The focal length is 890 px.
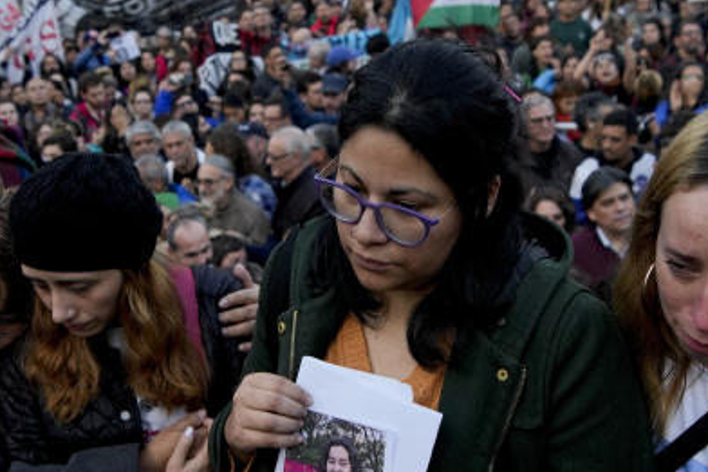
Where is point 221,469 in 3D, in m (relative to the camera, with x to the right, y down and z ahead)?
(-0.25, 0.44, 1.65)

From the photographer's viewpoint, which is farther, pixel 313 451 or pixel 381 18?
pixel 381 18

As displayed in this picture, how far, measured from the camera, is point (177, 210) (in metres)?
3.89

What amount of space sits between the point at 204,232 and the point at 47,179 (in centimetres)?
190

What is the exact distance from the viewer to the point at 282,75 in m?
10.5

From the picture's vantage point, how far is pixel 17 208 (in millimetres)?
1716

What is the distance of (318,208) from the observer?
173 inches

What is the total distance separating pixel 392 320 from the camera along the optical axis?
5.13ft

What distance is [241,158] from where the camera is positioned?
6.29 m

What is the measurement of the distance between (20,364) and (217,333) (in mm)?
447

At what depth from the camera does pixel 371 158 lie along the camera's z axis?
137 cm

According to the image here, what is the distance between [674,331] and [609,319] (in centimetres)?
20

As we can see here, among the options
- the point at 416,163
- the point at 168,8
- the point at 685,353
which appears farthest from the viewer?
the point at 168,8

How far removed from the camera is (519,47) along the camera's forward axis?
36.4 ft

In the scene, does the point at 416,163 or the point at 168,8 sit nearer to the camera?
the point at 416,163

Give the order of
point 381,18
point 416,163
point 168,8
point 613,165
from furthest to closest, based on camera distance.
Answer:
point 381,18, point 168,8, point 613,165, point 416,163

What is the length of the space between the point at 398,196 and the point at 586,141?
5.41 meters

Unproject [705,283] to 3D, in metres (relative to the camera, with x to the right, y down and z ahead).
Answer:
(0.53, 0.08, 1.45)

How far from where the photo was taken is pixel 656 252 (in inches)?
63.9

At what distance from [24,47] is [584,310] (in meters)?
9.37

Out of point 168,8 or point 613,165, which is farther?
point 168,8

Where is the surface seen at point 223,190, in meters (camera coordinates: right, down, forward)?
(-0.82, -0.27, 5.53)

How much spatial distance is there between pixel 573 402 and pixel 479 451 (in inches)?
6.3
